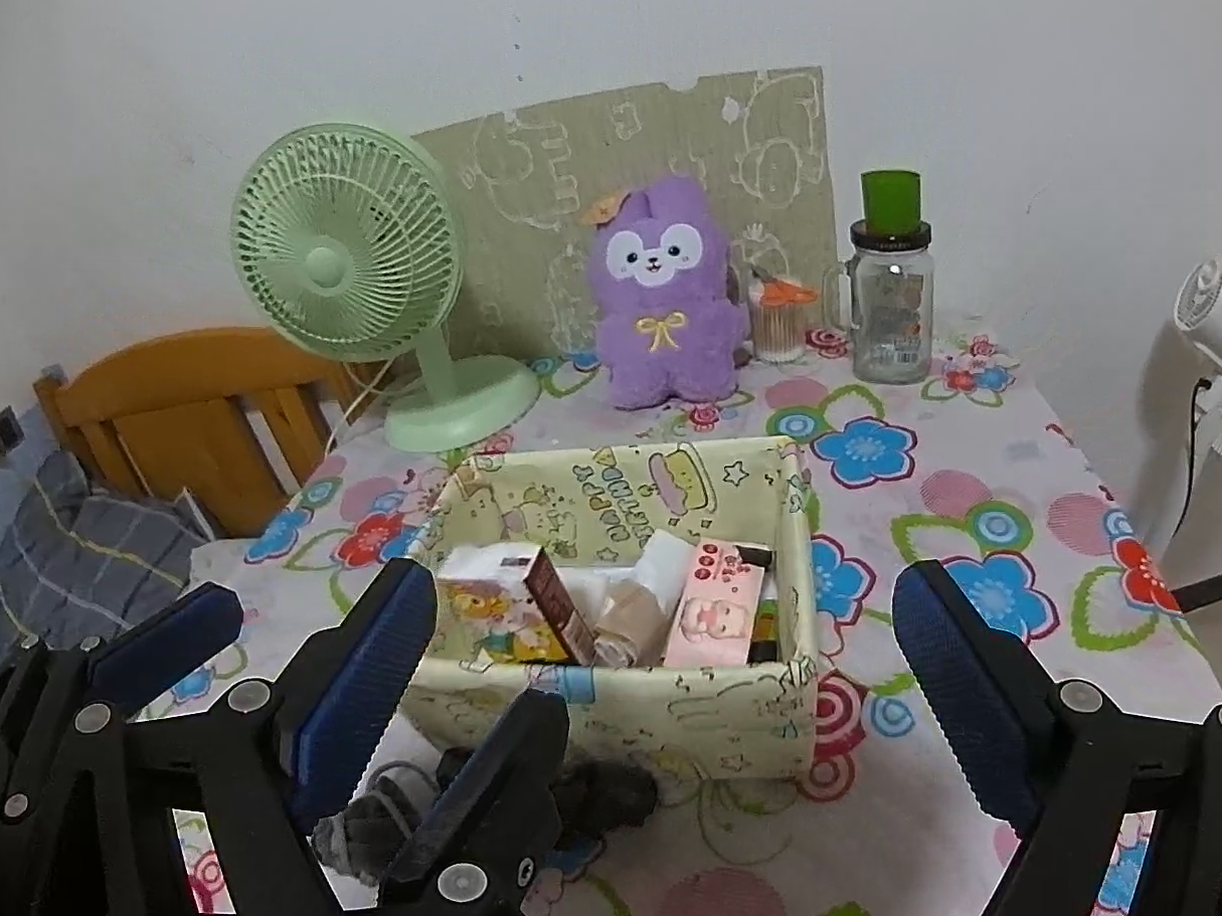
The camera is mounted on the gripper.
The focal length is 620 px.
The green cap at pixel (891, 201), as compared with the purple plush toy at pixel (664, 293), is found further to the right in the image.
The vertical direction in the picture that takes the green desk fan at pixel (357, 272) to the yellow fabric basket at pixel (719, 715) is down.
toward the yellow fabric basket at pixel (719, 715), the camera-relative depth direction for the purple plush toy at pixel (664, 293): closer
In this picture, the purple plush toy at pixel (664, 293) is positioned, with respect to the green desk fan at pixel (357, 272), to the right.
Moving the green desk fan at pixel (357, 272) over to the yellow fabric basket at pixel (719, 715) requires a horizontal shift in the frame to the right.
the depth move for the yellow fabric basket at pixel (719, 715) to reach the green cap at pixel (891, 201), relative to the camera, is farther
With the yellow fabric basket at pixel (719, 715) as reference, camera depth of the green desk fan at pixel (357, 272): farther.
